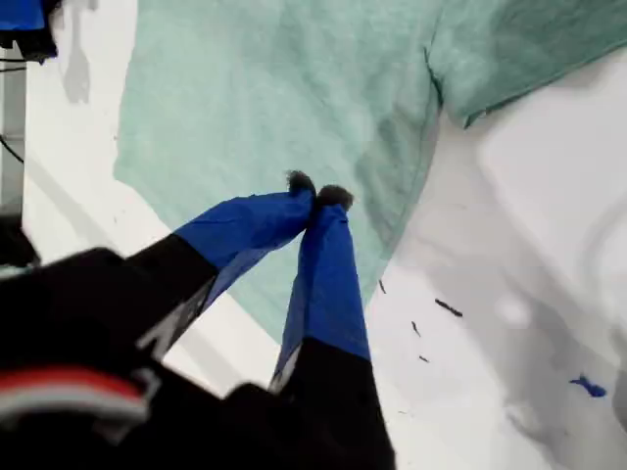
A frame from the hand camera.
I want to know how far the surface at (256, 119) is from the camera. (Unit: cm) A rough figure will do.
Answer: 31
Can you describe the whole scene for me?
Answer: A pale green piece of fabric lies on a white surface, with one part folded over near the top right. Two gripper fingers wrapped in blue with dark tips reach in over it from the lower left. A few small dark scraps and a blue bit are scattered on the surface to the right.
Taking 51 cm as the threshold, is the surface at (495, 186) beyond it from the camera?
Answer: No.
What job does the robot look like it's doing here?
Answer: It seems to be handling or folding a cloth.
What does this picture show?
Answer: It shows a gripper with blue-wrapped fingers held over a light green cloth on a white surface.
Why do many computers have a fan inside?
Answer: The fan moves air to carry heat away from the parts so they don't overheat.
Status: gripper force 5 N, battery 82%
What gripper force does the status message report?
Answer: 5 N
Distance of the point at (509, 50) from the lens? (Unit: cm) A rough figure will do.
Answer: 20
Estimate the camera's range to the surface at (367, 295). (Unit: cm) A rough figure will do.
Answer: 29
